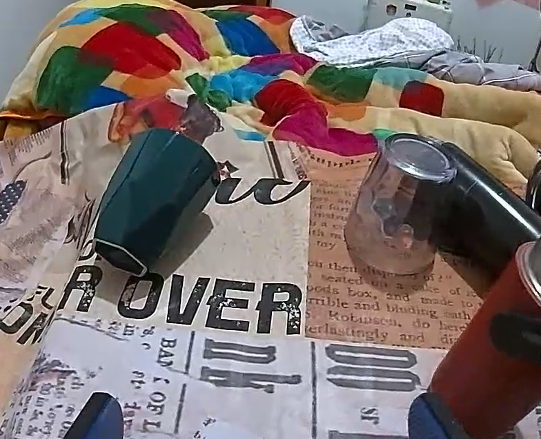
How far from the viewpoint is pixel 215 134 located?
0.52 meters

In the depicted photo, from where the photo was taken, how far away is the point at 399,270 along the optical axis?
0.30 meters

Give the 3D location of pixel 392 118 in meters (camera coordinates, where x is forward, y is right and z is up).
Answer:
(0.698, 0.208, 0.179)

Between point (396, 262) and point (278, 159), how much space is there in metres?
0.29

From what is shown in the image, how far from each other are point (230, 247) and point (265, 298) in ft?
0.18

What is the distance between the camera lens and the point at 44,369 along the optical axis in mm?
221

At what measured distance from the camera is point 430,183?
25.9 cm

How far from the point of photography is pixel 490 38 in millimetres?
1904

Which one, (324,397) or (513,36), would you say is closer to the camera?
(324,397)

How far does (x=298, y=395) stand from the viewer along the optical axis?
0.22m

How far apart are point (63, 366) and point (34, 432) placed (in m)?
0.05

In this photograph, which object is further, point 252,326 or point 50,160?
point 50,160

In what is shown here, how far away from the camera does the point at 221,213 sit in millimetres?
342

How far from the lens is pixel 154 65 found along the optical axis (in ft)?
2.15

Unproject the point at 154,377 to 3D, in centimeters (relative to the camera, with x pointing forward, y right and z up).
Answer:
(22.6, -6.7, -8.9)

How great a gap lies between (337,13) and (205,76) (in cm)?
148.7

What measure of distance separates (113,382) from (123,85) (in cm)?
50.1

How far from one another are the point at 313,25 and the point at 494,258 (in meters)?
0.90

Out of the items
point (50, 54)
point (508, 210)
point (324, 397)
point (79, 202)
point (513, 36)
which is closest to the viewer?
point (324, 397)

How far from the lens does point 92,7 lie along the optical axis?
0.79 metres

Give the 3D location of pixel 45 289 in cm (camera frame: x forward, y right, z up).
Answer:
(36.1, -21.5, -6.0)

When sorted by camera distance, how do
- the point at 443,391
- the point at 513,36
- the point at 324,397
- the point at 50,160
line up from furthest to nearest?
the point at 513,36
the point at 50,160
the point at 324,397
the point at 443,391

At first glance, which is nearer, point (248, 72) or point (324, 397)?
point (324, 397)
